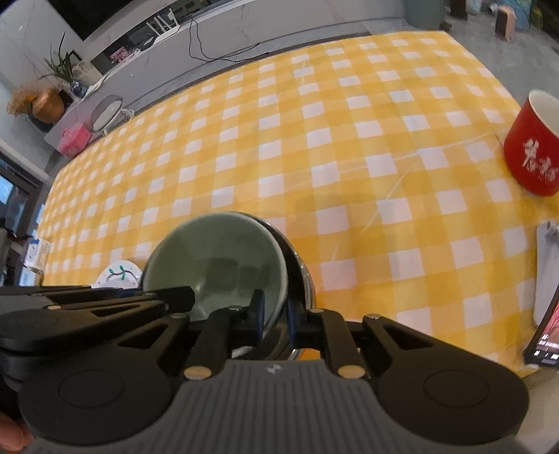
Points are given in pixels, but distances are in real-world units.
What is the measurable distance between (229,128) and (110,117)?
1.296 metres

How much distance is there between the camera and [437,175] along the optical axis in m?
0.223

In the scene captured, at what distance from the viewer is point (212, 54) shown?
1.270 m

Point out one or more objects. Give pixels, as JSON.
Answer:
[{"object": "dark bowl", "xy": [297, 265]}]

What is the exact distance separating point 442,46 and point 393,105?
0.725 feet

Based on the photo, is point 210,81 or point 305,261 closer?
point 305,261

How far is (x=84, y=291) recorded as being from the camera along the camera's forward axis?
132 millimetres

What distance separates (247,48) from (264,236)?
5.160ft

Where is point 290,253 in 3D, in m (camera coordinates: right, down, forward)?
(0.008, 0.009, 0.136)

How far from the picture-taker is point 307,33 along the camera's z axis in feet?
3.719

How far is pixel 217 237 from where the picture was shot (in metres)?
0.160

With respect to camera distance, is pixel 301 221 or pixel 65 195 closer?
pixel 301 221

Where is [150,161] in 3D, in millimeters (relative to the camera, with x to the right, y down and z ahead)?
(-209, -123, 391)

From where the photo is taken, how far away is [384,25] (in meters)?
0.984

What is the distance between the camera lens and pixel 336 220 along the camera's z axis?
0.242m

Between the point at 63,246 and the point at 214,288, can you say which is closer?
the point at 214,288

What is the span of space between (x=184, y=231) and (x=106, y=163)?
45.8 cm

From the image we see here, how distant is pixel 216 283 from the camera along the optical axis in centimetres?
17.0
